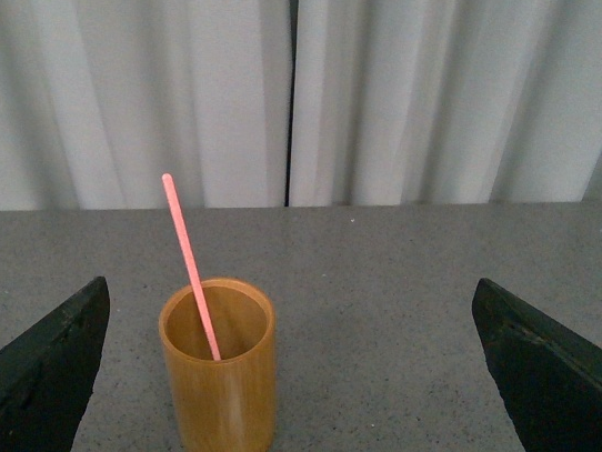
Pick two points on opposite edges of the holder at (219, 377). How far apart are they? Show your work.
Actual size ≈ 7.3 cm
Edge pixels: (167, 364), (274, 364)
Apparent size = 274 - 167 = 107 px
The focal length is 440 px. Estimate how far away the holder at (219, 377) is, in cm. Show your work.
Distance from the camera = focal length * actual size / apparent size = 440 * 7.3 / 107 = 30.0 cm
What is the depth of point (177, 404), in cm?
31.6
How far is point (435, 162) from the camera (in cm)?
68.3
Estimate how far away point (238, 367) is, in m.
0.275
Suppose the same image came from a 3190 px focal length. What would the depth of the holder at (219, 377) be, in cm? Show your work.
Distance from the camera = focal length * actual size / apparent size = 3190 * 7.3 / 107 = 217.6 cm
